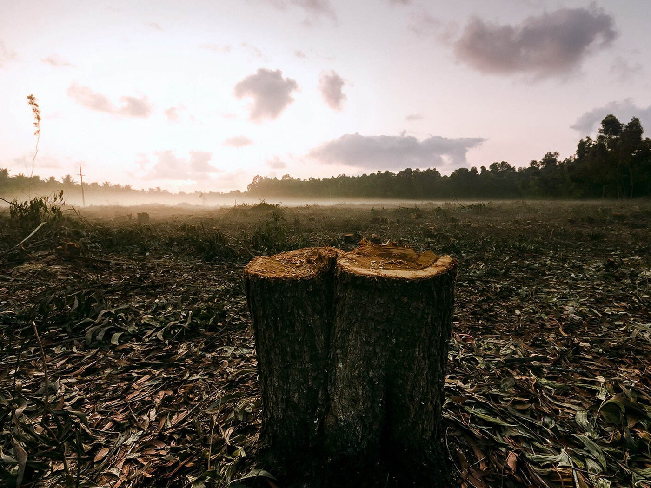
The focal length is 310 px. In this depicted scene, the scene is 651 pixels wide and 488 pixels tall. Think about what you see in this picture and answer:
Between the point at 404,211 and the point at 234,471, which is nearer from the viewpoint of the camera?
the point at 234,471

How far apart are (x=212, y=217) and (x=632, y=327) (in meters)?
19.8

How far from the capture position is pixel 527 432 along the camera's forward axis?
1.95 meters

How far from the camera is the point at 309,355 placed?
182 centimetres

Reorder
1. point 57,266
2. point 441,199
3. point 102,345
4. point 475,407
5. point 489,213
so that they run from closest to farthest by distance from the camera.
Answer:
1. point 475,407
2. point 102,345
3. point 57,266
4. point 489,213
5. point 441,199

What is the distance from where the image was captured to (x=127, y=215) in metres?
19.9

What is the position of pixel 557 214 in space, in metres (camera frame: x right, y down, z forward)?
(13.07, -1.63, 16.32)

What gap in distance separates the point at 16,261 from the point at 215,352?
568 centimetres

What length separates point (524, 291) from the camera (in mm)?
4788

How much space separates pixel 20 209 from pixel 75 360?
709 centimetres

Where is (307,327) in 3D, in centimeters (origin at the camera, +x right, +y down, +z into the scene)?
(-10, 49, 180)

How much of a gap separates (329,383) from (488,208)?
22.6 meters

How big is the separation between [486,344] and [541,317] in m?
1.27

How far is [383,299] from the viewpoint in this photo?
64.1 inches

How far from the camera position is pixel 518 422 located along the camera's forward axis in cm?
204

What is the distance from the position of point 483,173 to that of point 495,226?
165 ft

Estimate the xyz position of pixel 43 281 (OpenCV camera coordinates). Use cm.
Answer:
(-463, 63, 537)

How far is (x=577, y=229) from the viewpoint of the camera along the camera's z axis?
1081 cm

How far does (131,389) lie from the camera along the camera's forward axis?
273 centimetres

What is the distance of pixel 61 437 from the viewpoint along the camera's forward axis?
213cm

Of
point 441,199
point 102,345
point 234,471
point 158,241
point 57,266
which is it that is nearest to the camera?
point 234,471

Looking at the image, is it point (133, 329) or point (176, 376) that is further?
point (133, 329)

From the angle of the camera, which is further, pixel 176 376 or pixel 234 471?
pixel 176 376
